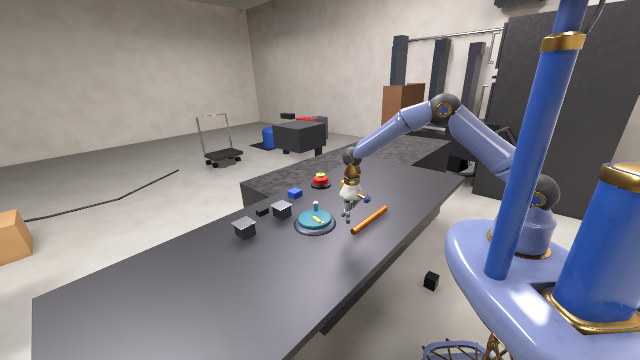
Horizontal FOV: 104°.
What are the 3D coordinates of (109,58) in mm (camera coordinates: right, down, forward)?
(-5022, -2899, 5996)

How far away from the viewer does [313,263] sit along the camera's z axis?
0.893 metres

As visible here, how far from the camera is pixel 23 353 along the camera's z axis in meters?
1.524

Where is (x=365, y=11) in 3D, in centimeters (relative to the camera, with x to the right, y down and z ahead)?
(97.2, -360.0, 537.0)

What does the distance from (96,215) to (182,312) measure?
3349 mm

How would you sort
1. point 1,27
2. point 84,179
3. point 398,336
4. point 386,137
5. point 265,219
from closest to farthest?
point 386,137, point 265,219, point 398,336, point 84,179, point 1,27

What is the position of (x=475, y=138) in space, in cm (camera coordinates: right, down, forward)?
(43.6, -11.6, 70.5)

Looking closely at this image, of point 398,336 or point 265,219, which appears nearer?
point 265,219

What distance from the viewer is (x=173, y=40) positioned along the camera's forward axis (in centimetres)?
684.1

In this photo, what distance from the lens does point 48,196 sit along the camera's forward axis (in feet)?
12.124

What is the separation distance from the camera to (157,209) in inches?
125.38

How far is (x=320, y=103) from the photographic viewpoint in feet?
23.045

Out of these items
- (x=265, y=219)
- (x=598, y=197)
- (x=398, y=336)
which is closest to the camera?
(x=598, y=197)

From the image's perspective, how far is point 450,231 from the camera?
2.807ft

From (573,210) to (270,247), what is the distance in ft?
10.737

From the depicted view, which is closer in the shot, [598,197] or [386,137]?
[598,197]

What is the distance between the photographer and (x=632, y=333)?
501 millimetres

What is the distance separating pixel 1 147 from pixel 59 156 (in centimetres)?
83.4

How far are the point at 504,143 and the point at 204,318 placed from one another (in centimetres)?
96.3

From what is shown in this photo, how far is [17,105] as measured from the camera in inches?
202.95

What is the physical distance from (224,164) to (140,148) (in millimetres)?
3015

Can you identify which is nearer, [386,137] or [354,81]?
[386,137]

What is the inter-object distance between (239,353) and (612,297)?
0.810m
